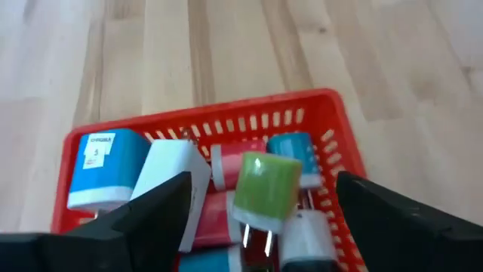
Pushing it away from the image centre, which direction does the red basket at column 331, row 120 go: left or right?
right
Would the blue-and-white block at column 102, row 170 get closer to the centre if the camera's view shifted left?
yes
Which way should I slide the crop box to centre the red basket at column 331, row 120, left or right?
right
